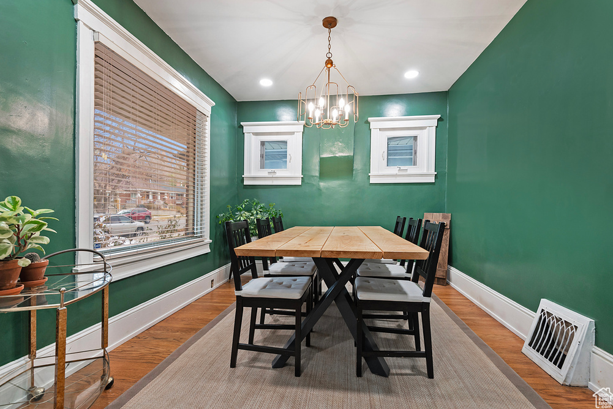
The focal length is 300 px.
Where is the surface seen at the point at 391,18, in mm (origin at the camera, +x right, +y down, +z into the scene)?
(716, -1581, 2509)

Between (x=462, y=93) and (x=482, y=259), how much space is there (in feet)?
6.63

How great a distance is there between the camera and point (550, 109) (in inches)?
80.5

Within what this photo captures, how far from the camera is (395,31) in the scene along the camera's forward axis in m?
2.70

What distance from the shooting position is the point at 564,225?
1897 mm

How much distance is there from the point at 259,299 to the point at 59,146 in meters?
1.48

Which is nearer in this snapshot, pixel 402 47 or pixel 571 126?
pixel 571 126

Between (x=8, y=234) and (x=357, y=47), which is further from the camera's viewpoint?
(x=357, y=47)

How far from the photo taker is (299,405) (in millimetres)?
1458

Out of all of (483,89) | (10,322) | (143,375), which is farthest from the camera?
(483,89)

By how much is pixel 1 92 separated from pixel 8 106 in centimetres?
7

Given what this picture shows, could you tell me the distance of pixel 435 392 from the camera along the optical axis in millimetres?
1561

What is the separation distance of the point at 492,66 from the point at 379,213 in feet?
7.08

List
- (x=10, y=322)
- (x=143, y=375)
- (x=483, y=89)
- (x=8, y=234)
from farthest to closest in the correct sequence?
(x=483, y=89), (x=143, y=375), (x=10, y=322), (x=8, y=234)

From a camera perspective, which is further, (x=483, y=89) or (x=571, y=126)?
(x=483, y=89)

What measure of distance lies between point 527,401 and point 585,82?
71.7 inches

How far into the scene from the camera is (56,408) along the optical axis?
109 centimetres

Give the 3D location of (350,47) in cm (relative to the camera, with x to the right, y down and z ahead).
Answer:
(45, -159, 299)

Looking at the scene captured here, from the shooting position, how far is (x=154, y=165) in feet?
8.51

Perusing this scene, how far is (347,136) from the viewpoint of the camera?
430cm

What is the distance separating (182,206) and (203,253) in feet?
2.14

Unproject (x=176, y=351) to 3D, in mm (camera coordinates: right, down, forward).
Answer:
(-892, 1007, 2017)

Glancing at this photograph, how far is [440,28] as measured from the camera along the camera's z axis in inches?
105
